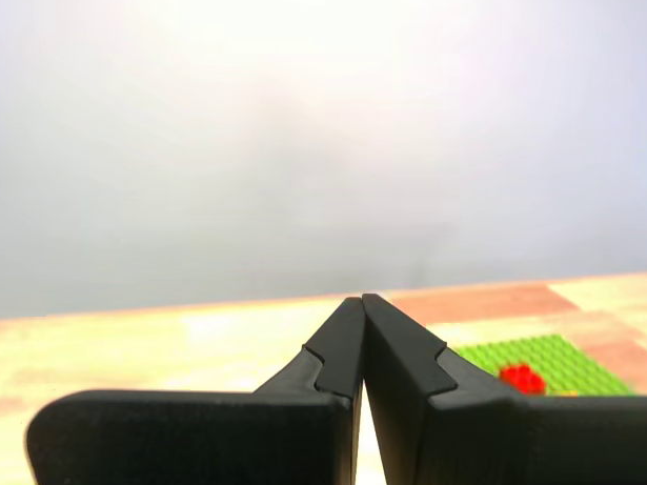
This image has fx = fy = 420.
Find the depth of the red brick. Measure in mm.

400 mm.

Tell me the distance from the viewpoint to the point at 55,254. Measure in mm.

914 mm.

Looking at this photo, what's the depth of the baseplate? Measure in mm.

462 mm.

